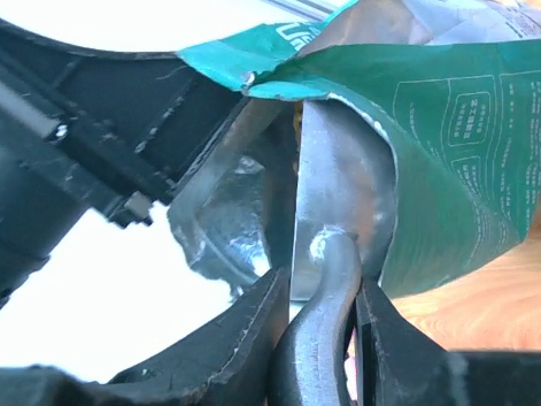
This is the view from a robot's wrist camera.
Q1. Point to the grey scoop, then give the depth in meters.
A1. (335,255), 0.140 meters

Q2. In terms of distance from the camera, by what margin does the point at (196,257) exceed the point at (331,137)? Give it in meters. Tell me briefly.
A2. Something like 0.094 meters.

